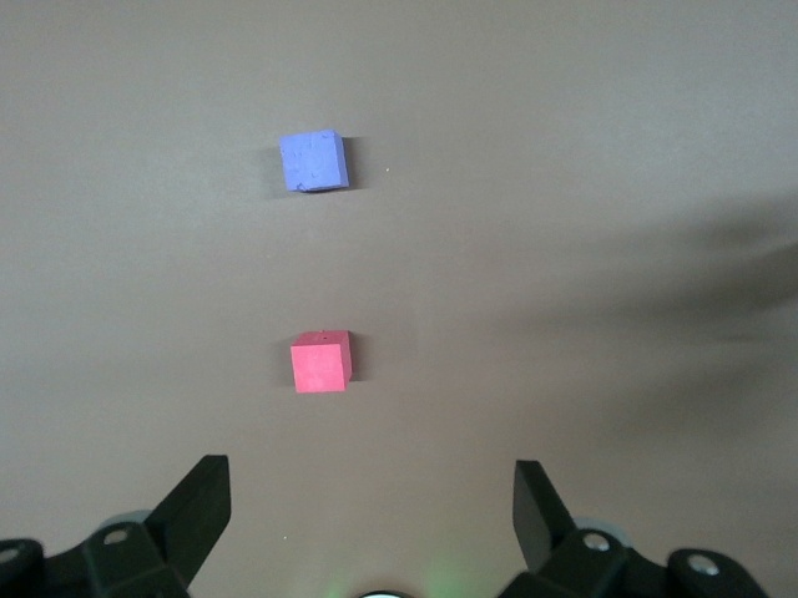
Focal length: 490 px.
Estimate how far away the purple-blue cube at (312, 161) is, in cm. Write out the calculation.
Physical span ≈ 6.9 cm
Edges: (283, 166), (344, 157)
Apparent span = √((344 − 283)² + (166 − 157)²) = 62 px
Distance = focal length × physical span / apparent span = 490 × 6.9 / 62 = 54.5 cm
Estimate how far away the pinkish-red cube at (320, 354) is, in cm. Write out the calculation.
Physical span ≈ 7.6 cm
Edges: (319, 331), (323, 392)
Apparent span = √((323 − 319)² + (392 − 331)²) = 61 px
Distance = focal length × physical span / apparent span = 490 × 7.6 / 61 = 61.0 cm
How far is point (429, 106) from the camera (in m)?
0.564
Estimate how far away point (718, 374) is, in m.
0.616
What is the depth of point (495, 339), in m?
0.619
